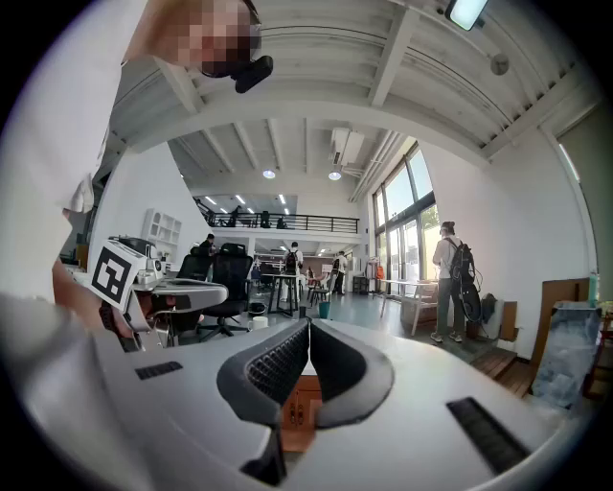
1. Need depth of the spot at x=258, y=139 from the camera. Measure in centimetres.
560.3 cm
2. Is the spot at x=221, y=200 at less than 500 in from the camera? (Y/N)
Y
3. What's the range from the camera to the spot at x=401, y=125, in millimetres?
1174 mm
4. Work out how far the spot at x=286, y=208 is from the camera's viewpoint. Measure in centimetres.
872.1 cm
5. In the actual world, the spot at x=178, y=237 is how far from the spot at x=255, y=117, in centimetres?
395.6 cm
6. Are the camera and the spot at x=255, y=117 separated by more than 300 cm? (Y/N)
N
